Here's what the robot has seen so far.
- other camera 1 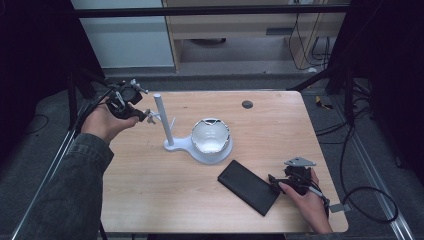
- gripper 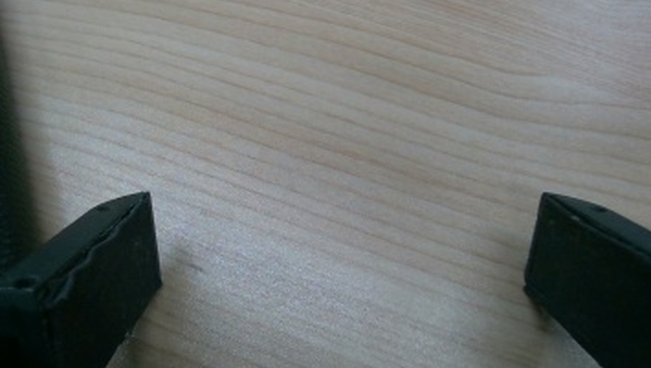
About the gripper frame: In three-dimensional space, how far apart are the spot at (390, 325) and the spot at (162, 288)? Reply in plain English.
The spot at (390, 325) and the spot at (162, 288) are 5cm apart.

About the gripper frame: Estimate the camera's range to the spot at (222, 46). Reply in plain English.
In camera coordinates, the spot at (222, 46) has a depth of 13cm.

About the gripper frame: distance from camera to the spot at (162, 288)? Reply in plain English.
The photo places the spot at (162, 288) at a depth of 9cm.

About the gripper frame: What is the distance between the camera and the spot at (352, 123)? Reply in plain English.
The spot at (352, 123) is at a depth of 12cm.

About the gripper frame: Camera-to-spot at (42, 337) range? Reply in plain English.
The spot at (42, 337) lies at roughly 5cm from the camera.

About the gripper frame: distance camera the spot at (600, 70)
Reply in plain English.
Looking through the camera, the spot at (600, 70) is about 13cm away.

